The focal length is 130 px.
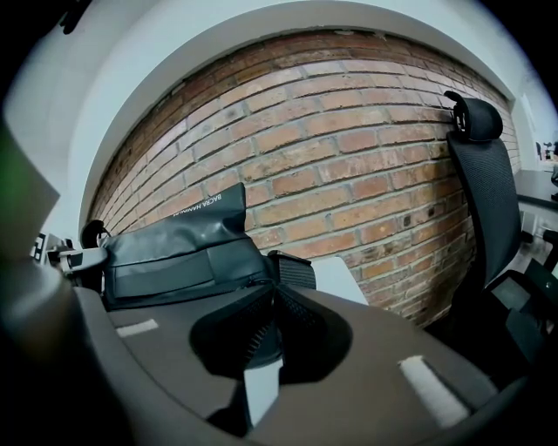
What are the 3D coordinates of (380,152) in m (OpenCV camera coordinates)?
(0.255, -0.171, 0.258)

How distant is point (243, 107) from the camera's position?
279mm

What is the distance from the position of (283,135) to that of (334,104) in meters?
0.156

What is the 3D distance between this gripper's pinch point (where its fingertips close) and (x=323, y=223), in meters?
0.247

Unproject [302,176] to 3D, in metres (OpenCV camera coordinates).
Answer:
(0.059, -0.107, 0.301)

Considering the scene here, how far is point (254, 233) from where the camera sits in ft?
1.146

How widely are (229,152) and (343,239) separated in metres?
0.374

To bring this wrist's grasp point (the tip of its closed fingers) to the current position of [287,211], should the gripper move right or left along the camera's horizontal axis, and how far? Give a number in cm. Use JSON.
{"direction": "right", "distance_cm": 2.9}

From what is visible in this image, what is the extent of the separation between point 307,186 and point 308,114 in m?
0.182

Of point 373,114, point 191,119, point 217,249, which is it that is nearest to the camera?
point 217,249

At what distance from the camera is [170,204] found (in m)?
0.374

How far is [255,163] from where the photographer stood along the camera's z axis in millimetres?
310

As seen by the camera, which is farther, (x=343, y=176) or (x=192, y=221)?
(x=343, y=176)

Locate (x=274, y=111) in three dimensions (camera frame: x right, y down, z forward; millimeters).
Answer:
(-10, -276, 273)

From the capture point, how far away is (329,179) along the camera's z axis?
0.963 feet

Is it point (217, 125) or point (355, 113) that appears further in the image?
point (217, 125)

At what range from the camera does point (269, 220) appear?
336 mm

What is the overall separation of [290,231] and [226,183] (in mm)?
213

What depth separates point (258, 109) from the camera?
276 mm

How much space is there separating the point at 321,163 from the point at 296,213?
0.448ft

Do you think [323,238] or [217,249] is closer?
[217,249]

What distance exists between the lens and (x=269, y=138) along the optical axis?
29.1 centimetres

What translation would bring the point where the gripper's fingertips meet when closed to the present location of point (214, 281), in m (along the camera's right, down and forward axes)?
(-0.063, 0.014, 0.022)

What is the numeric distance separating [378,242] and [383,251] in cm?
3.4

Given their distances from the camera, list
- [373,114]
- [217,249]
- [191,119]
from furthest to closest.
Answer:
1. [191,119]
2. [373,114]
3. [217,249]

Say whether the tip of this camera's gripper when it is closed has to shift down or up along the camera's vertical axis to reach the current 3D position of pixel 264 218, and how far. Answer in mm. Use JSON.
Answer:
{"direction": "up", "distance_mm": 61}

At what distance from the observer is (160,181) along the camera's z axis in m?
0.362
